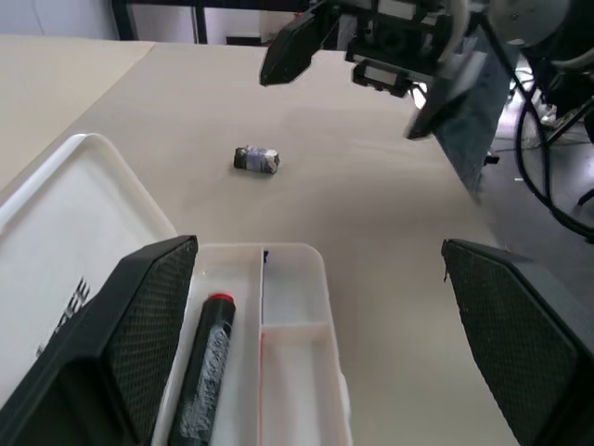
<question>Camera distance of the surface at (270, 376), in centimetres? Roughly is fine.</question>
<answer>Estimated at 19 cm.</answer>
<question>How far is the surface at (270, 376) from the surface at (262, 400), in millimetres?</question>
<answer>About 13 mm, straight-line.</answer>
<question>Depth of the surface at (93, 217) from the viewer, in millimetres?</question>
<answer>Around 168 mm.</answer>
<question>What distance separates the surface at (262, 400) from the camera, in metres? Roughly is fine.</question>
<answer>0.18 m or so.</answer>
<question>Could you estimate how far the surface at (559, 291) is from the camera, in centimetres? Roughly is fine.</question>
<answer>Roughly 7 cm from the viewpoint.</answer>
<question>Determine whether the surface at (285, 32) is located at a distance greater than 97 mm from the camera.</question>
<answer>Yes.</answer>
